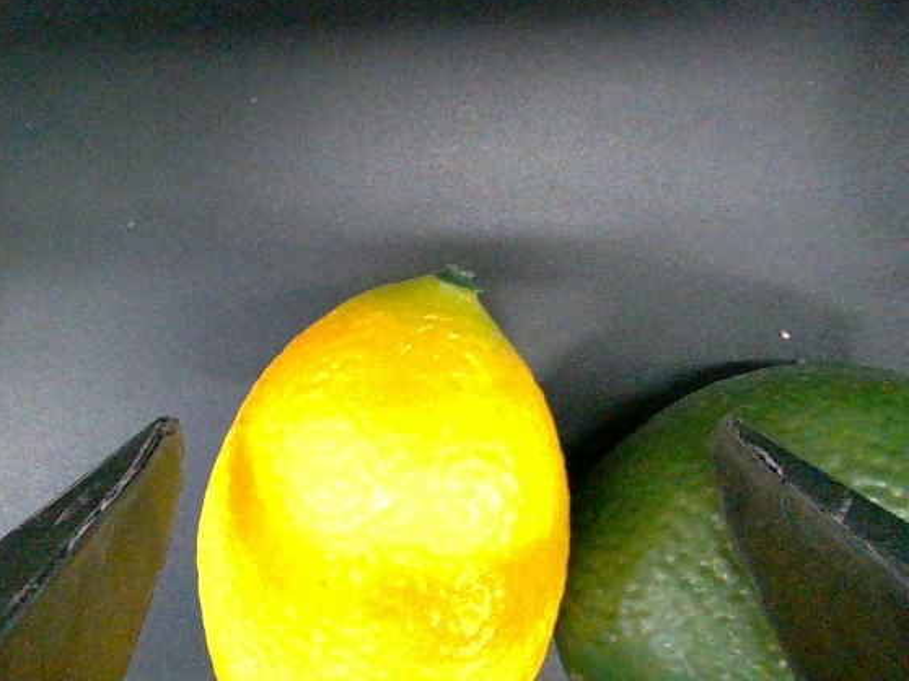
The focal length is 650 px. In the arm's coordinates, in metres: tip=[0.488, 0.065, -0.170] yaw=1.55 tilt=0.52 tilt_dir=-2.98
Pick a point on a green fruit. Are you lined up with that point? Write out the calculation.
Green fruit: pixel (665, 536)
Where the gripper would land: (438, 443)
Error right in the picture ≈ 0.036 m
Error up in the picture ≈ -0.015 m
Picture right, in the arm's axes = (cos(yaw), sin(yaw)) = (cos(1.55), sin(1.55)) = (0.021, 1.000)
Picture up, in the arm's axes = (-sin(yaw), cos(yaw)) = (-1.000, 0.021)
Move = error right · picture right + error up · picture up = 0.036 · (0.021, 1.000) + (-0.015) · (-1.000, 0.021) = (0.016, 0.036) m
Target = tip + move = (0.488, 0.065) + (0.016, 0.036) = (0.504, 0.101) m
Length of the move = √(0.016² + 0.036²) = 0.039 m
Lined up (within 0.02 m)? 0.039 ≥ 0.02, so no
